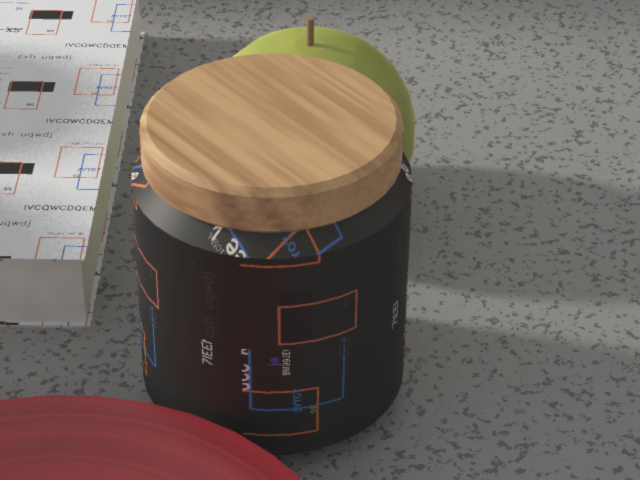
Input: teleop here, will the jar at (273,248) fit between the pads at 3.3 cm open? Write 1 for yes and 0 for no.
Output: 0
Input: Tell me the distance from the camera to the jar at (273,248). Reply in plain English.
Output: From the lens, the jar at (273,248) is about 50 cm away.
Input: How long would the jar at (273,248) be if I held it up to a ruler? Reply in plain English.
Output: A ruler laid along the jar at (273,248) would read about 12 cm.
